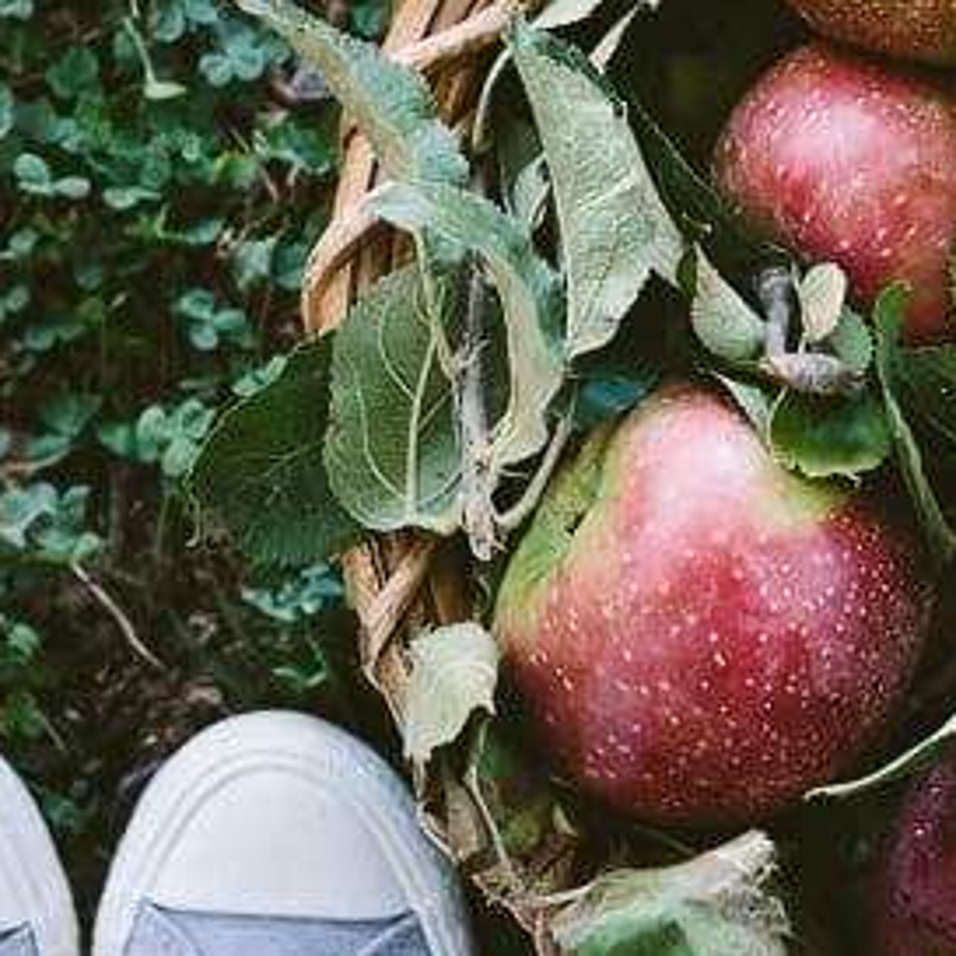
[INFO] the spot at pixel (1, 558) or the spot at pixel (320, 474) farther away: spot at pixel (1, 558)
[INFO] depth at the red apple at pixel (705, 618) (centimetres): 72
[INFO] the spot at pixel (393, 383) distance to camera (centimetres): 77
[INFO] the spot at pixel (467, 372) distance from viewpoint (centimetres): 77
